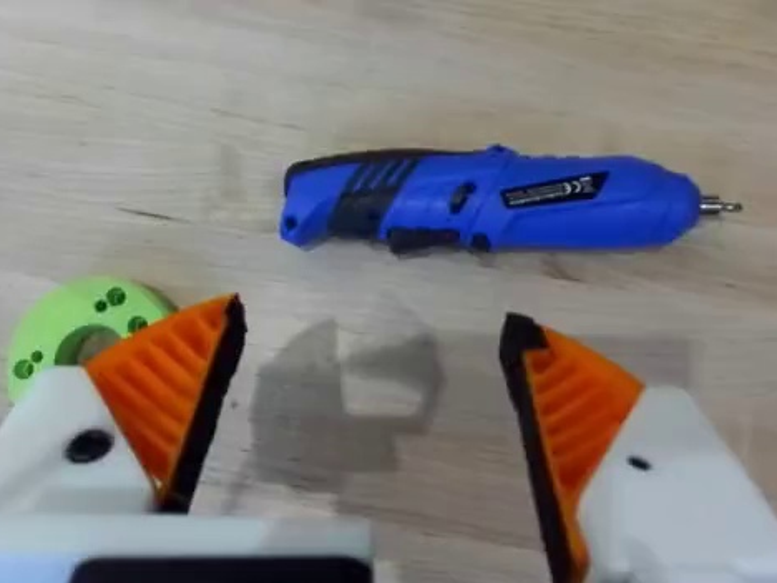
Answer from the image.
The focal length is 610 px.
Taking its longest dimension, the blue screwdriver measures about 19.8 cm.
The estimated distance from the blue screwdriver seen at (x=488, y=198) to the green disc seen at (x=72, y=324) is 21.5 cm.
